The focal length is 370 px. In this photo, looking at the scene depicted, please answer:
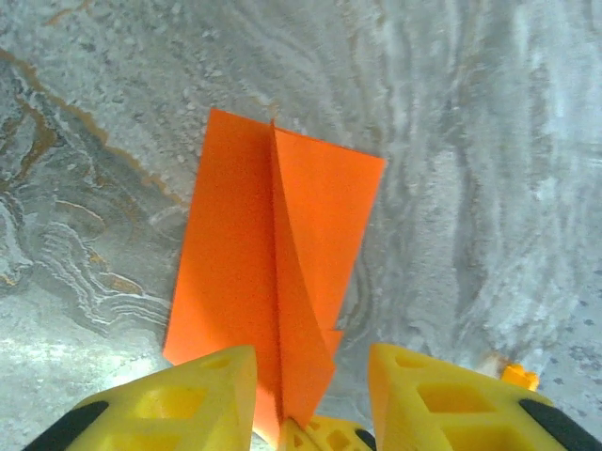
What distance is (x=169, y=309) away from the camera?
145 mm

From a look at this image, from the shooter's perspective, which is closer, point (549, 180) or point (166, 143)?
point (166, 143)

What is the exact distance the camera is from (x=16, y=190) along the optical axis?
103 millimetres

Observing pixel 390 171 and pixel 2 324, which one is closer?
pixel 2 324

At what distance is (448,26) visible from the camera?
0.633ft

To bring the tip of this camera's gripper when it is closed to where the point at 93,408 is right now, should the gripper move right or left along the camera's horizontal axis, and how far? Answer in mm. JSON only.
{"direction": "left", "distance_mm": 37}

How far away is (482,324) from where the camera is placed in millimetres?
359

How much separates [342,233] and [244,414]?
0.124 m

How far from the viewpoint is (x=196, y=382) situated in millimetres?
70

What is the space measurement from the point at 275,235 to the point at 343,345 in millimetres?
100

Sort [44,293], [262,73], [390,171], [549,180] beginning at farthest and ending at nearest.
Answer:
[549,180] → [390,171] → [262,73] → [44,293]

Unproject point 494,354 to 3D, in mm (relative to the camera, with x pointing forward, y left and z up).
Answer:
(410, -211, -144)

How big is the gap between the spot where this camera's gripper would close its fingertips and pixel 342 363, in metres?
0.149

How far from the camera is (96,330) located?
0.130 metres

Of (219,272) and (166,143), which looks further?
(219,272)

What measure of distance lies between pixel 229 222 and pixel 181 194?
0.023 meters

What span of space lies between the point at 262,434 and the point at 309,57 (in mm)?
193

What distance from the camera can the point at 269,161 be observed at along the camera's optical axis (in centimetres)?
15.1

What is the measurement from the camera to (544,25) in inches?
9.93

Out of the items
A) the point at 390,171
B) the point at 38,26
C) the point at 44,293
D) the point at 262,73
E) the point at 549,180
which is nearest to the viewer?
the point at 38,26

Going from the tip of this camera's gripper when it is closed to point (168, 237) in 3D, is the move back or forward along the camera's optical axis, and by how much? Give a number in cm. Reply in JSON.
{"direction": "forward", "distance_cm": 4.3}

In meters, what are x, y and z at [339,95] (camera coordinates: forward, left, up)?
(0.163, -0.015, 0.058)

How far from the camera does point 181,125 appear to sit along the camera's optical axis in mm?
126

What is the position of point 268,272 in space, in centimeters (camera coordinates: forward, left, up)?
(16.9, 1.7, -2.1)

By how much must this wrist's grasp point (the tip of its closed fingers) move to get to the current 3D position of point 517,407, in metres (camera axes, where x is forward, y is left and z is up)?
(-0.033, -0.033, 0.005)

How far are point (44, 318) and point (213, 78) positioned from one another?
97 mm

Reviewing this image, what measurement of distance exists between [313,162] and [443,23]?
0.346ft
